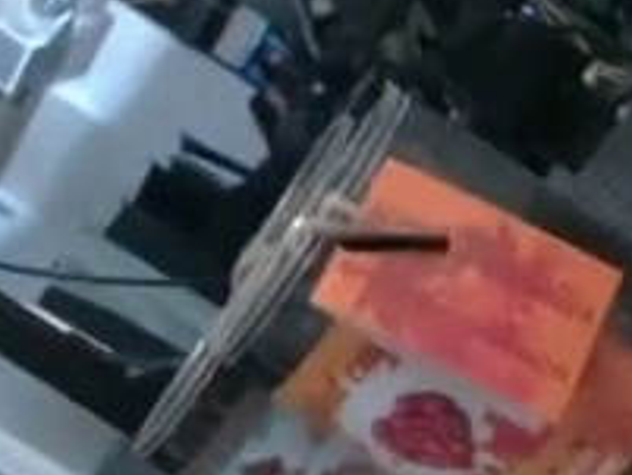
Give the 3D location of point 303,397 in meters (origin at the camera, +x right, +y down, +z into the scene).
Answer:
(-0.003, 0.035, 0.222)

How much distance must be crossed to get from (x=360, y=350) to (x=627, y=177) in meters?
0.18

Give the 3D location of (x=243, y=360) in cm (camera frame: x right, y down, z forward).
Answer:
(-1.6, 2.7, 22.3)

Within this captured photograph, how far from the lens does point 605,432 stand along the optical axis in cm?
20.8

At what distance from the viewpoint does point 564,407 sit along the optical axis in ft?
0.68

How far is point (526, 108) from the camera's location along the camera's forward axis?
0.73 metres

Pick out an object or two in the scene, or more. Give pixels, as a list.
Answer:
- glass holder (476, 397)

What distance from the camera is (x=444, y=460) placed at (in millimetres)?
217

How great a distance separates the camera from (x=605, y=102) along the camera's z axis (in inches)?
28.97

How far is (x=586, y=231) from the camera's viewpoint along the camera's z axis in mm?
223

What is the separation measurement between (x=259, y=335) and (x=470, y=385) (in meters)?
0.04

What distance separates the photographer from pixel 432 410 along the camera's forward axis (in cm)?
21.1

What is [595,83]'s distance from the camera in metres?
0.74

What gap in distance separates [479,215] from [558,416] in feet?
0.14
